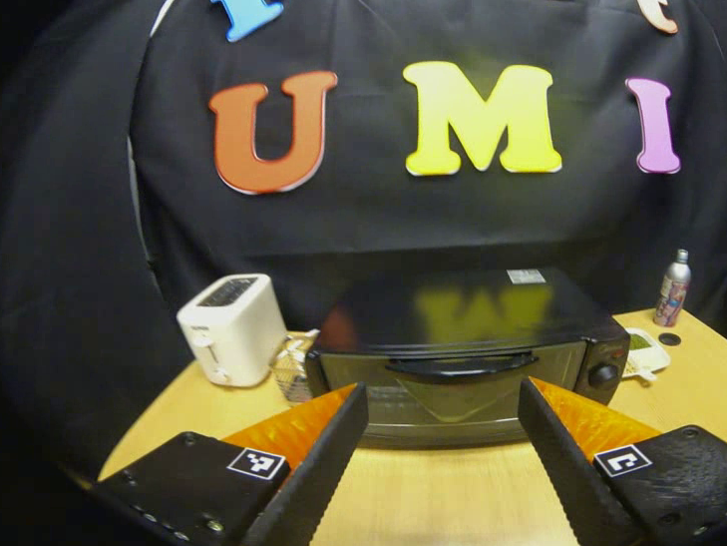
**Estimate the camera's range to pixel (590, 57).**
approximately 435 mm

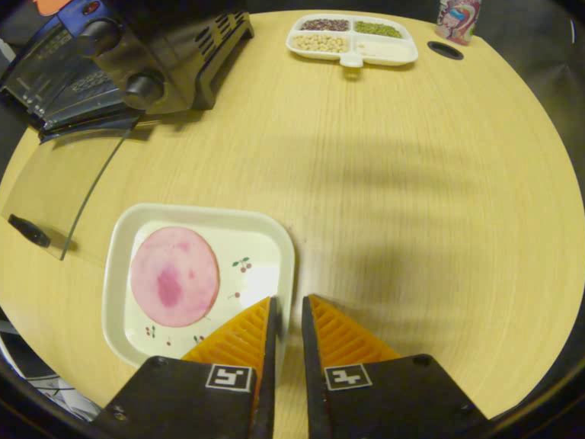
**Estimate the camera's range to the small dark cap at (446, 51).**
approximately 215 mm

